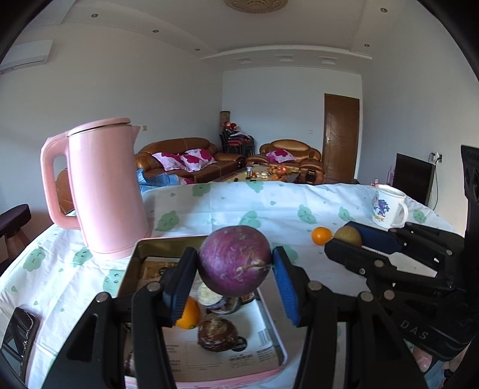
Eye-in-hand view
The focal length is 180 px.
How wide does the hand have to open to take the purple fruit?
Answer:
1.7 inches
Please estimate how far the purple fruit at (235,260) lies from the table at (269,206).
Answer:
13.4 inches
